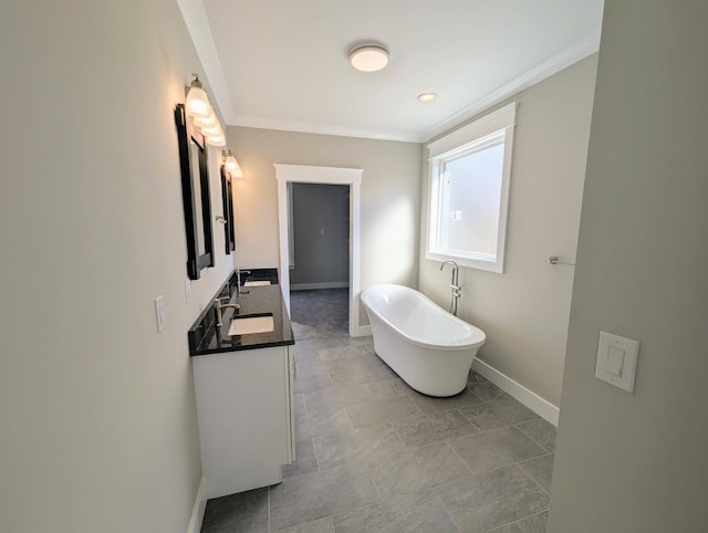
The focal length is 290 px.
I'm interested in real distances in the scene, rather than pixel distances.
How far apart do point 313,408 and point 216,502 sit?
0.91m

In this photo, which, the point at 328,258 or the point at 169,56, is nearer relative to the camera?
the point at 169,56

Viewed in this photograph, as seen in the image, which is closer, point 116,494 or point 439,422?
point 116,494

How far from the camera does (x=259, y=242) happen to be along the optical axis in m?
3.45

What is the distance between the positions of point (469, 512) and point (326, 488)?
0.77m

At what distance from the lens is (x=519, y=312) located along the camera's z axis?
2475 millimetres

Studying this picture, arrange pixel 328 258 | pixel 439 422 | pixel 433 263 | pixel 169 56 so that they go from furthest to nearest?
pixel 328 258 > pixel 433 263 > pixel 439 422 > pixel 169 56

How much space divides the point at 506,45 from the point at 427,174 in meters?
1.83

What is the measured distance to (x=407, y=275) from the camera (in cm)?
404

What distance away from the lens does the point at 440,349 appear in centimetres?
233

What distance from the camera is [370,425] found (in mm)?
2174

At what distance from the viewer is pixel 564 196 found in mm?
2076

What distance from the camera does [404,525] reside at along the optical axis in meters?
1.44

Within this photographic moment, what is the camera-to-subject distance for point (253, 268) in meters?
3.49

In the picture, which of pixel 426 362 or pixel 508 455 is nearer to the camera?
pixel 508 455

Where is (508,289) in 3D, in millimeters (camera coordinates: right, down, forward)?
(1377, 202, 2576)

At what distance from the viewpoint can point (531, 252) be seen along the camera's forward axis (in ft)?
7.67

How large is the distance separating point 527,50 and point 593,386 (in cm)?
225

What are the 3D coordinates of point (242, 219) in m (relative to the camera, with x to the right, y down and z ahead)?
(-1.29, -0.55, 3.36)

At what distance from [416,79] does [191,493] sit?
305cm

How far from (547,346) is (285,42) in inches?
113

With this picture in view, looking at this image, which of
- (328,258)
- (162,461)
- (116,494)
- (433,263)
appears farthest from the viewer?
(328,258)

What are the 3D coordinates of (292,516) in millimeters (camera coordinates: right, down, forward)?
(-315, 1287, 1482)
